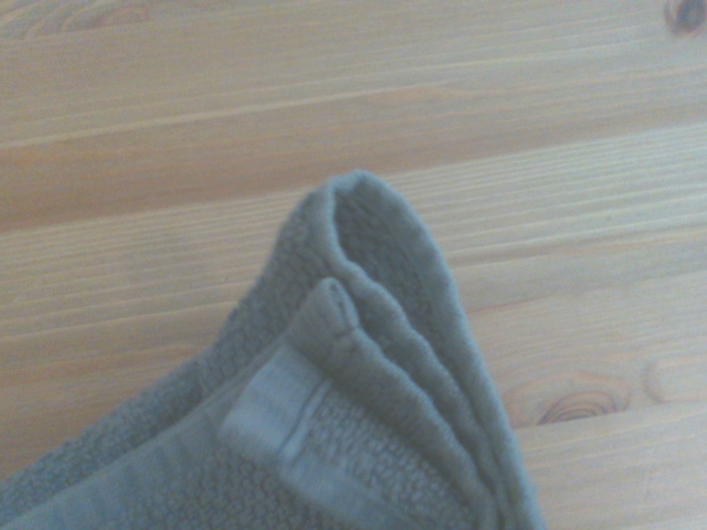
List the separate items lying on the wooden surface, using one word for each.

Towel

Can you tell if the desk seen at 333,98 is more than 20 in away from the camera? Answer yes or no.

No.

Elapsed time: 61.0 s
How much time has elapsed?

The elapsed time is 61.0 seconds.

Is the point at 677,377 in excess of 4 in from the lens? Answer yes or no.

Yes.

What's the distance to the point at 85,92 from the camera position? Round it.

11 in or so.

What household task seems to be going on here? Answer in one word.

Folding

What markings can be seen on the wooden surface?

Grain lines and dark knots

